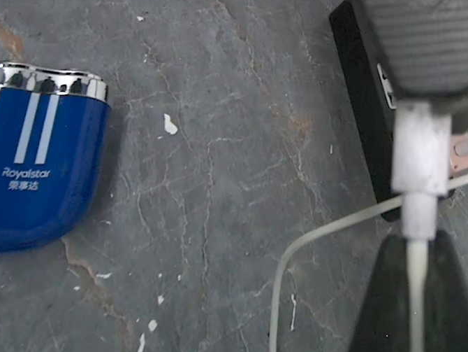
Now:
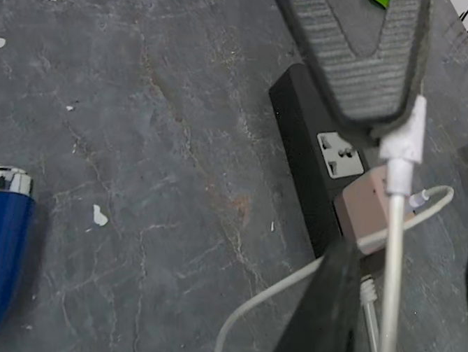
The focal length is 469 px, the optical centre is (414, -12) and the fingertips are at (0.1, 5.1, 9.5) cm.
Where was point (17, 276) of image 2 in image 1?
[96, 175]
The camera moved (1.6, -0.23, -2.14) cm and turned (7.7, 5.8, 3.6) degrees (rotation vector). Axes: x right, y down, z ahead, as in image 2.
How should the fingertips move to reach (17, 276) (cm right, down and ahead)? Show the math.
Same point in image 1: (96, 175)
Lens distortion: small, but non-square pixels can throw off triangulation
Estimated depth ≈ 20.5 cm
Right of the camera ≈ -17.4 cm
Down from the camera ≈ 11.7 cm
Offset = (right, down, depth) - fingertips = (-17.4, 11.7, 20.5) - (0.1, 5.1, 9.5) = (-17.5, 6.6, 11.0) cm
Between the fingers? no
